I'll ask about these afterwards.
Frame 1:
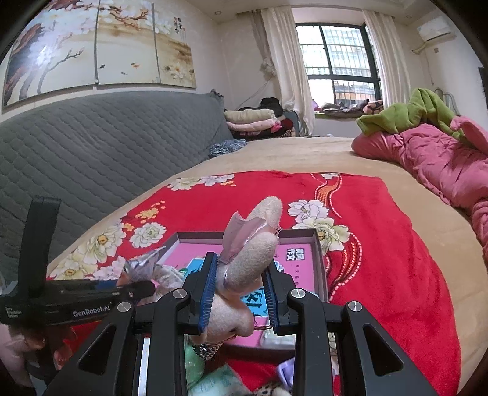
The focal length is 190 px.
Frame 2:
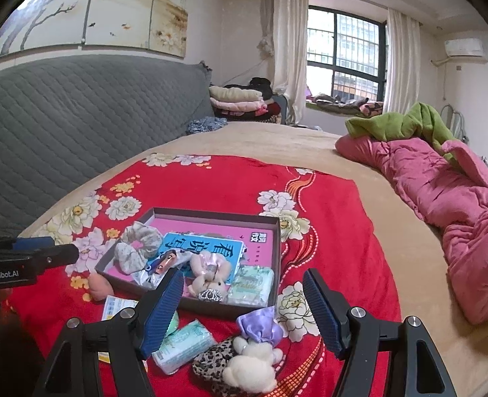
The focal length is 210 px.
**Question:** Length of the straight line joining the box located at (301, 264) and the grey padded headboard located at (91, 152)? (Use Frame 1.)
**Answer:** Best guess: 83.0 cm.

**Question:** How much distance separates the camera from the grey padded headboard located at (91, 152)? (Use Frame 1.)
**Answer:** The camera is 56.6 cm from the grey padded headboard located at (91, 152).

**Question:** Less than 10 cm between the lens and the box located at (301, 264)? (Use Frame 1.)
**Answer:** no

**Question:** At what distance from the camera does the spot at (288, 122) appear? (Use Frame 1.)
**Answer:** Maybe 220.9 cm.

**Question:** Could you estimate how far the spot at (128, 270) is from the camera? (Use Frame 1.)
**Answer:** 16.4 cm.

